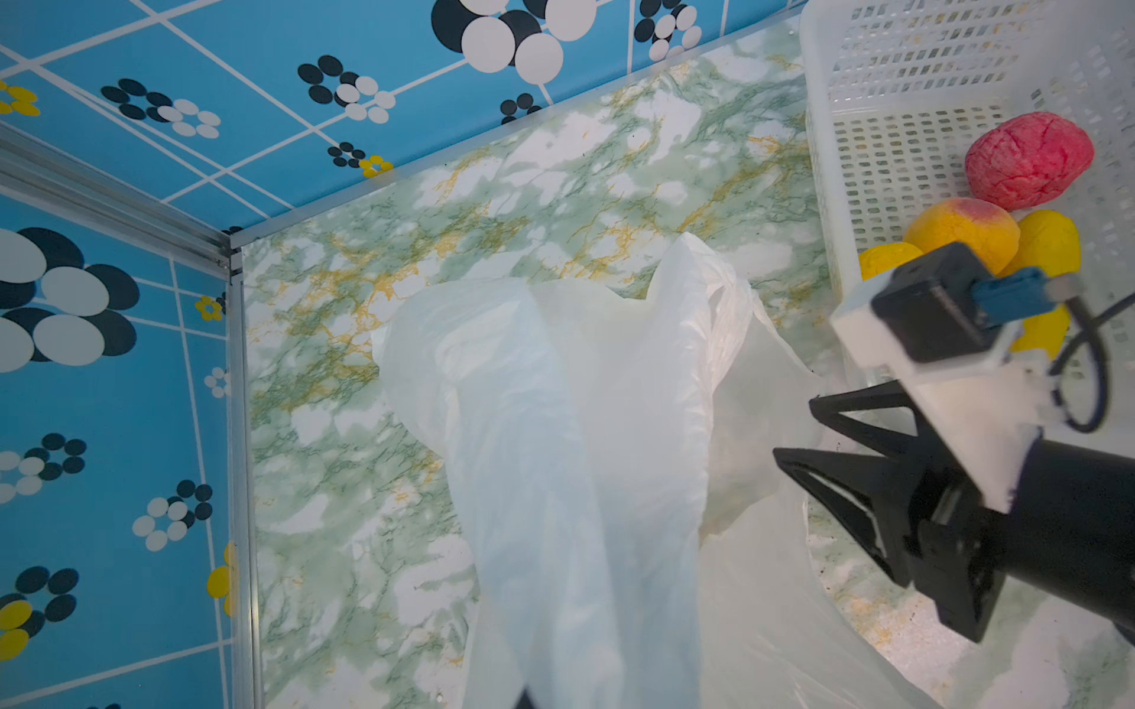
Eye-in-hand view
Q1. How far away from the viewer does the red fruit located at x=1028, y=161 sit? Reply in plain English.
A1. Looking through the camera, the red fruit located at x=1028, y=161 is about 314 millimeters away.

